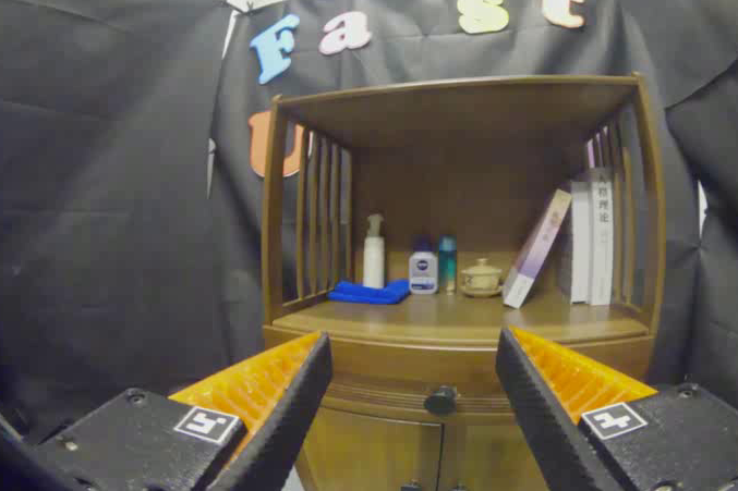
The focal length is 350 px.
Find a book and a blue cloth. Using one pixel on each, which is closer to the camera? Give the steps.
Book: pixel (542, 237), depth ≈ 56.9 cm
Blue cloth: pixel (348, 292), depth ≈ 66.0 cm
Comparison: 56.9 < 66.0
Closer to the camera: book
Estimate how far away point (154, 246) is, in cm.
96.9
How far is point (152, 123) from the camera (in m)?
1.00
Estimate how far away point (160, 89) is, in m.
1.03
